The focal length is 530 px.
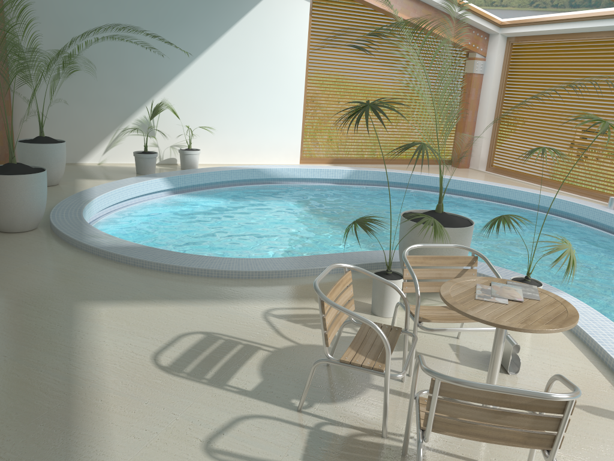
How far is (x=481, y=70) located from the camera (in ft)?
40.0

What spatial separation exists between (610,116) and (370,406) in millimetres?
9170

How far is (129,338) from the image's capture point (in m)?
3.63

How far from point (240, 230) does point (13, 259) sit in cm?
299

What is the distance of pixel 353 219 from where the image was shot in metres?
8.26

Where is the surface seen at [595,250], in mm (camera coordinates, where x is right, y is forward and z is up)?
(4106, 7562, -277)

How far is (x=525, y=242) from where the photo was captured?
7701 millimetres

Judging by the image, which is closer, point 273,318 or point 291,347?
point 291,347

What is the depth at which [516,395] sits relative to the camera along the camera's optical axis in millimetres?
2039

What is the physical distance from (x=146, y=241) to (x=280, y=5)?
6128mm

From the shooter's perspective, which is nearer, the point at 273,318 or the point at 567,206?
the point at 273,318

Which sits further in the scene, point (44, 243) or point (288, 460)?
point (44, 243)

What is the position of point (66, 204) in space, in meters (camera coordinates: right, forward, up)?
(-3.00, 6.64, 0.33)

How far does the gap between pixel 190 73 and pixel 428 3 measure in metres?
5.20

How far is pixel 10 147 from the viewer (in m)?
5.57

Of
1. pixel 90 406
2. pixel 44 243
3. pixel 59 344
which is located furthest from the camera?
pixel 44 243

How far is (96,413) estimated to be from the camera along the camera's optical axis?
2821mm

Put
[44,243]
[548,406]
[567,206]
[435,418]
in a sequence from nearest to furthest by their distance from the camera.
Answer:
[548,406] < [435,418] < [44,243] < [567,206]

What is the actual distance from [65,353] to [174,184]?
5.85m

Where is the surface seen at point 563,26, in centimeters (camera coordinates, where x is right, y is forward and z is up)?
(493, 1020, 391)

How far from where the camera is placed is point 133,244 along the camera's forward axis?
532 cm

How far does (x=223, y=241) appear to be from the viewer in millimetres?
6729

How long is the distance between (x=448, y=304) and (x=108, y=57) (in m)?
8.71
